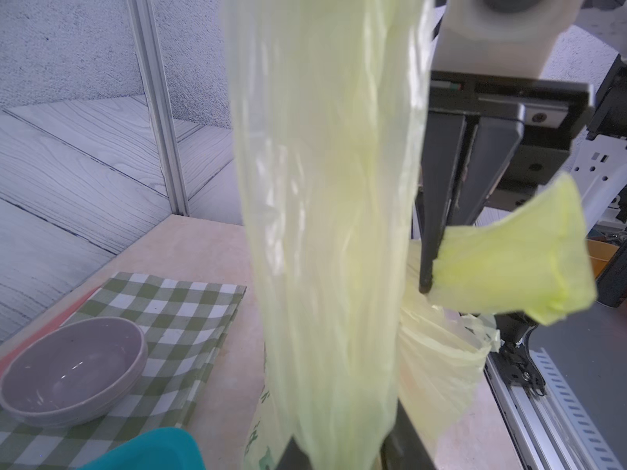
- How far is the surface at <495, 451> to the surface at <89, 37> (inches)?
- 34 inches.
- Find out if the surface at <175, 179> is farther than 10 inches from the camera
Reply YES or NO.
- YES.
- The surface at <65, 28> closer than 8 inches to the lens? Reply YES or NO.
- NO.
